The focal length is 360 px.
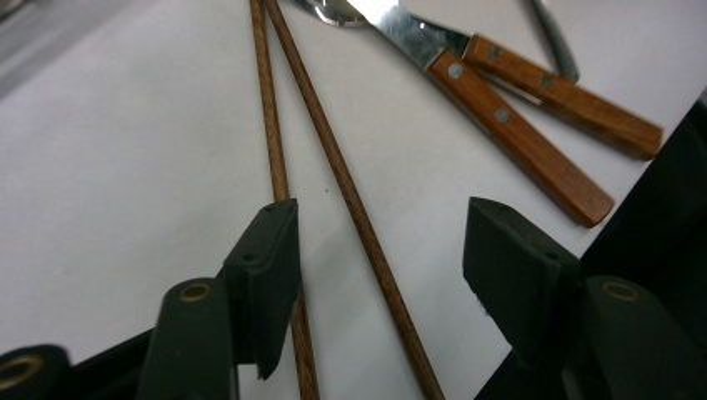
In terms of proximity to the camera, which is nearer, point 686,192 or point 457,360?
point 457,360

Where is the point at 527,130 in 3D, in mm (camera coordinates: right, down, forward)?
(74, -29, 152)

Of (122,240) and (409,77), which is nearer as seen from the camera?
(122,240)

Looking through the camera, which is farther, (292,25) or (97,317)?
(292,25)

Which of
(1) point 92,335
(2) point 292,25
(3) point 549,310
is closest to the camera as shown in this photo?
(3) point 549,310

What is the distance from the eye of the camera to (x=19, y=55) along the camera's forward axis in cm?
14.6

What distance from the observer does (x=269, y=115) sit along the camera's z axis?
151mm

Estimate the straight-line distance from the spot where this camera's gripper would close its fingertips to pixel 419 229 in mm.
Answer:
44

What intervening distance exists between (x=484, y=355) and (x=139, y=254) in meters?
0.142

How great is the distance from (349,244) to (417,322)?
42 mm

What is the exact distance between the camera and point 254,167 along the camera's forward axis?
0.149 meters

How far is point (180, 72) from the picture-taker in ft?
0.501

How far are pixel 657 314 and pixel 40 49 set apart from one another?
215mm

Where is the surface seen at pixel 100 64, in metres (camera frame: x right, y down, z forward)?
(-0.105, -0.057, 0.149)

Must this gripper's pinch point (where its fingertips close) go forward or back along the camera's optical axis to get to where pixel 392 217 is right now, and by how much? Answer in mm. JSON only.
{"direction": "forward", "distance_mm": 39}

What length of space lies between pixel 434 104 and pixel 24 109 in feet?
0.553

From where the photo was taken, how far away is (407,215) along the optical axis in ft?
0.503

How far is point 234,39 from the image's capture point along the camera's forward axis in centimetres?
15.8

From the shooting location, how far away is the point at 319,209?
149mm

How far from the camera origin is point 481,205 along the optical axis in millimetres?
95

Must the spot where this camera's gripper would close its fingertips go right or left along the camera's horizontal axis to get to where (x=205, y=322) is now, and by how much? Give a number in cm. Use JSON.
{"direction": "left", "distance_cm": 3.3}

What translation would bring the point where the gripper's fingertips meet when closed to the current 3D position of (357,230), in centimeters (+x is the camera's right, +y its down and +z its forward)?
(-0.8, 0.5, 3.5)

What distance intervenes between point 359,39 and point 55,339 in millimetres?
170

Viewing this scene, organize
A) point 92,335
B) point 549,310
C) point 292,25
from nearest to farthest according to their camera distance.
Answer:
point 549,310, point 92,335, point 292,25

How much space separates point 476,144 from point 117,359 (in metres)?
0.149

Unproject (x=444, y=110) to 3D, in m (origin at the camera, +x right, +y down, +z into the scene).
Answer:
(0.041, -0.041, 0.164)

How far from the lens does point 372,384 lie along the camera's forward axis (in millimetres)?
140
